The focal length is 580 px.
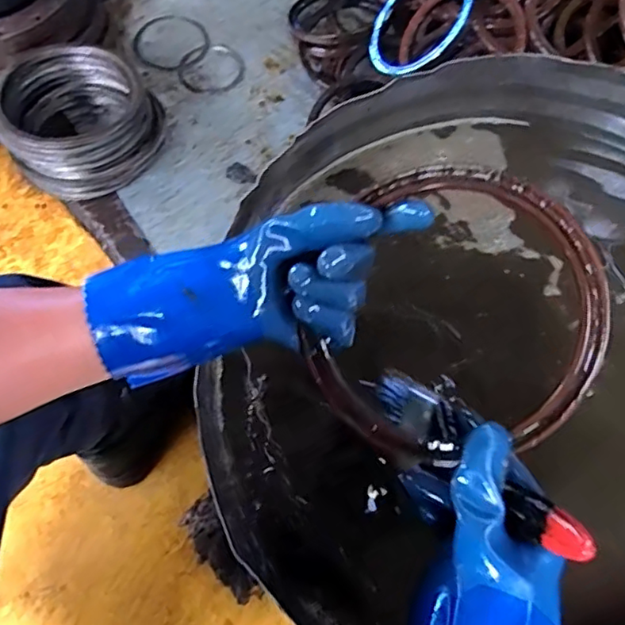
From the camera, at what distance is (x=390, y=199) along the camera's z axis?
0.381m

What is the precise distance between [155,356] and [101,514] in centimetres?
51.2

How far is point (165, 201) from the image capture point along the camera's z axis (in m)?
0.932

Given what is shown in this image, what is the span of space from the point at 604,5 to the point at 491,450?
31.12 inches

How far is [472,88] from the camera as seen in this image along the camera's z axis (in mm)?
586

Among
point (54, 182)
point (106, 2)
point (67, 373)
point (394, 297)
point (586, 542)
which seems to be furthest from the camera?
point (106, 2)

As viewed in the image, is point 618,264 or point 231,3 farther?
point 231,3

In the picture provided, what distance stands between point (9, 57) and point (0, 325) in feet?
2.444

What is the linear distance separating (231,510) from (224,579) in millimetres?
271

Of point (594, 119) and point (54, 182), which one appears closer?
point (594, 119)

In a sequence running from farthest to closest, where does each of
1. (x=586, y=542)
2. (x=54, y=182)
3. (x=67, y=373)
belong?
(x=54, y=182)
(x=67, y=373)
(x=586, y=542)

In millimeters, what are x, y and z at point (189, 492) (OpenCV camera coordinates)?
(-166, 244, 795)

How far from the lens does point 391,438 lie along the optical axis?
15.76 inches

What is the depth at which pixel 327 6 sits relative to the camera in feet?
3.464

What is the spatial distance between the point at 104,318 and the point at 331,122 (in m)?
0.302

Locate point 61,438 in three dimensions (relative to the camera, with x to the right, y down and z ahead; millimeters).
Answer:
(-203, 102, 474)

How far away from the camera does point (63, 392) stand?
0.369 metres

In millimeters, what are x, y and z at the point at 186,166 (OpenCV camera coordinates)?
(-205, -239, 946)

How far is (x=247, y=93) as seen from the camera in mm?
1016

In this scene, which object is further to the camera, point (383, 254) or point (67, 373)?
point (383, 254)

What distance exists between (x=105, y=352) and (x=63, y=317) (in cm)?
3.2

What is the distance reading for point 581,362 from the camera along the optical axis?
362 millimetres

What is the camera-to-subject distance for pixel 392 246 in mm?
578
